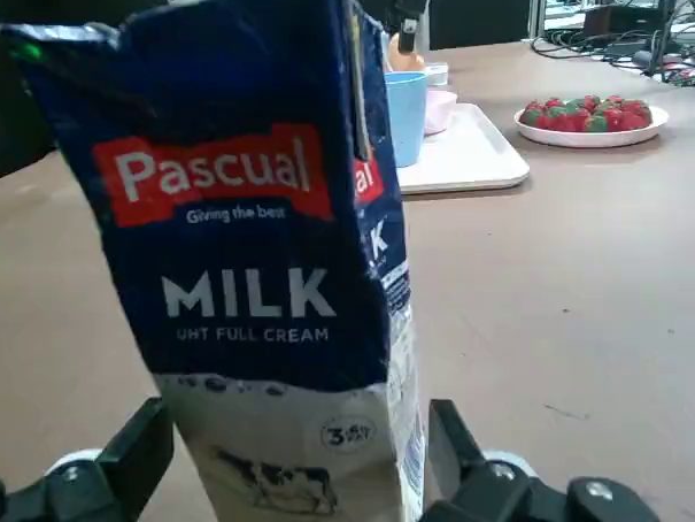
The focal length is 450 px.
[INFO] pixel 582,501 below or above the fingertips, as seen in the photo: Below.
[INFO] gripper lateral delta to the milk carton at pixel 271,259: Left: 0.4 centimetres.
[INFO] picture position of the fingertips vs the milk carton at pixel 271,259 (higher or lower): Lower.
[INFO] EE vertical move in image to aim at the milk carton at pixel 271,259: Up.
